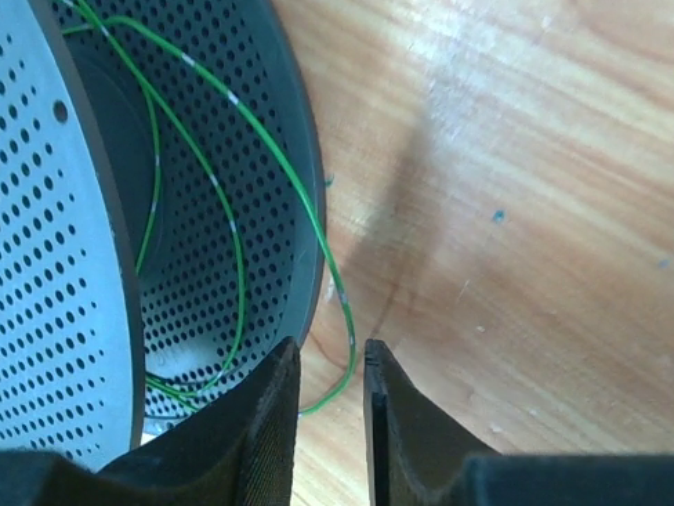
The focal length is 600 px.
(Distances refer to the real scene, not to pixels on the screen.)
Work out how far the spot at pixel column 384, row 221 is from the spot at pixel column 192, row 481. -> 10.1 centimetres
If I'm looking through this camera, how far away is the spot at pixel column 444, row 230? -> 14.4 centimetres
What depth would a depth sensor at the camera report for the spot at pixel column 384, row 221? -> 15.2 centimetres
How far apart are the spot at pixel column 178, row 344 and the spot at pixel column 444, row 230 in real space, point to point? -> 10.6 centimetres
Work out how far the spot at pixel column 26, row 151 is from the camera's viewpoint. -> 11.0 centimetres
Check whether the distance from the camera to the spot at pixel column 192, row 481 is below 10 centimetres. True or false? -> True
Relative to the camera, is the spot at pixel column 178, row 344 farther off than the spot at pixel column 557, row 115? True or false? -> True
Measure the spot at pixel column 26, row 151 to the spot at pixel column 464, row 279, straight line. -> 9.7 centimetres
